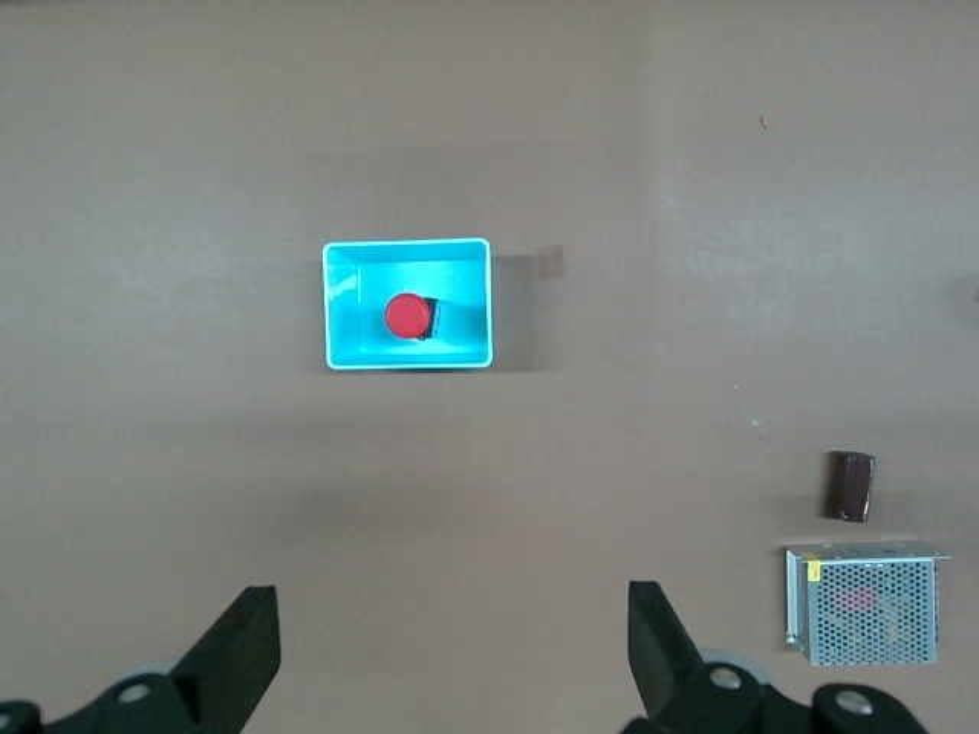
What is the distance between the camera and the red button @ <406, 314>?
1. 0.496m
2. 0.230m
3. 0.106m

1

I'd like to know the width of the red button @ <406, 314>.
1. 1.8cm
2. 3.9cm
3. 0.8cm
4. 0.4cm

2

